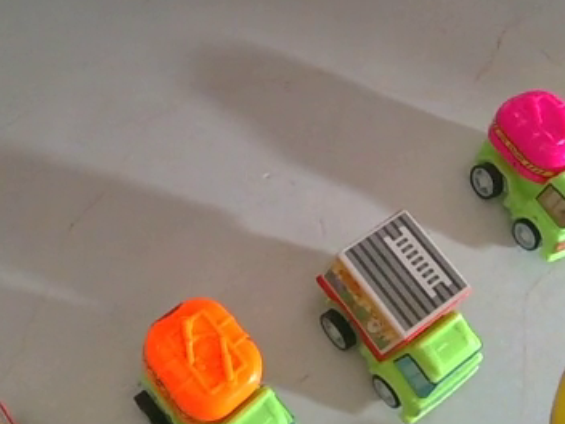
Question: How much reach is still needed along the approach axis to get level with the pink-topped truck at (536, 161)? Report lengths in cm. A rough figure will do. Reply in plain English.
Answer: The forward distance from the fingertips along the gripper's axis to the pink-topped truck at (536, 161) is 11 cm.

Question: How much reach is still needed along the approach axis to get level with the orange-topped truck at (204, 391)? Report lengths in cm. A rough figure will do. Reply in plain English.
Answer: The forward distance from the fingertips along the gripper's axis to the orange-topped truck at (204, 391) is 4 cm.

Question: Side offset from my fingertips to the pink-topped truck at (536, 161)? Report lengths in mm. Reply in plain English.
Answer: To line the gripper up with the pink-topped truck at (536, 161), it needs to move 98 mm right.

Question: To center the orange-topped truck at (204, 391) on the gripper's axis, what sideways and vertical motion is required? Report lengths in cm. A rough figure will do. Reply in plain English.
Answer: To line the gripper up with the orange-topped truck at (204, 391) in its own frame, it should move 1 cm left and 4 cm down.

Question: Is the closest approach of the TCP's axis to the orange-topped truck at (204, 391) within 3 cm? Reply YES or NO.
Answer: NO

